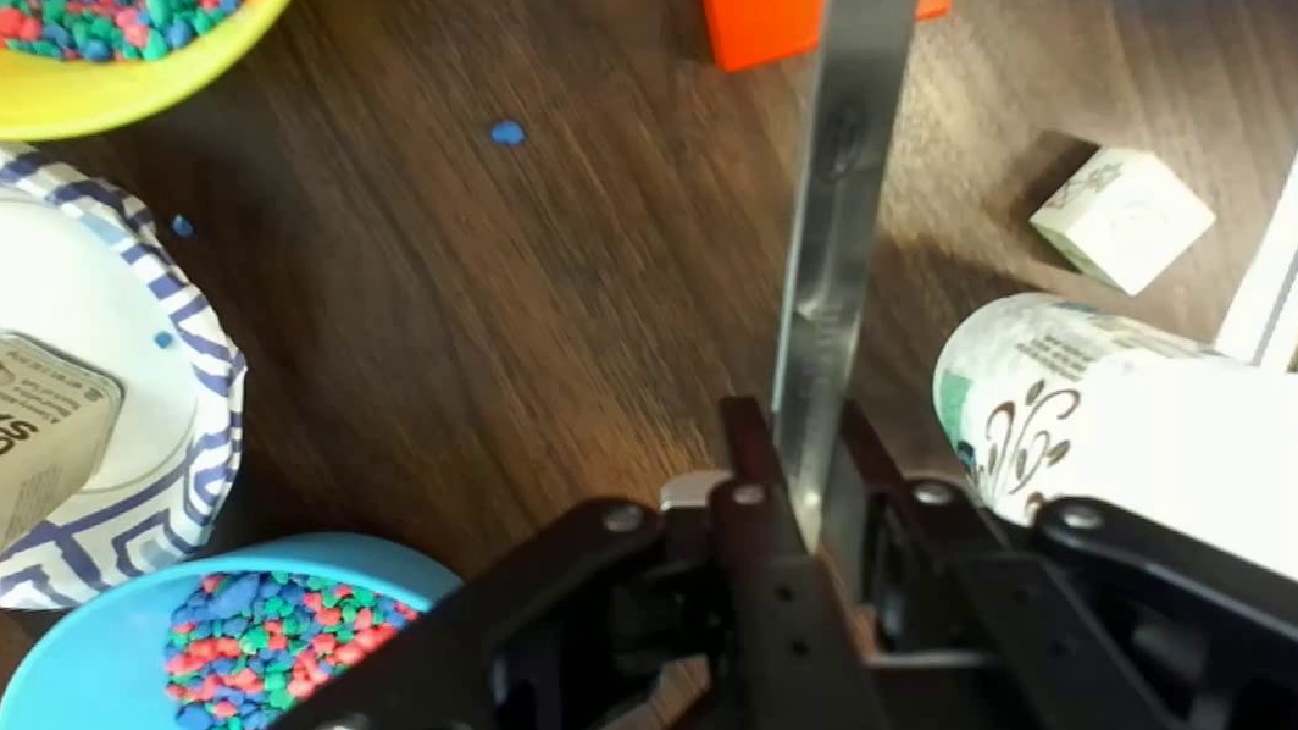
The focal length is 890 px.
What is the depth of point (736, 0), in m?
0.230
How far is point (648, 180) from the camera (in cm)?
27.4
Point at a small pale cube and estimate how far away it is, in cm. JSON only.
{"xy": [1122, 216], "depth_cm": 25.0}
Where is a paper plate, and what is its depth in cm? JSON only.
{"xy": [0, 243], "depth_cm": 27.6}
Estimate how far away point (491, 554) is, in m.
0.315
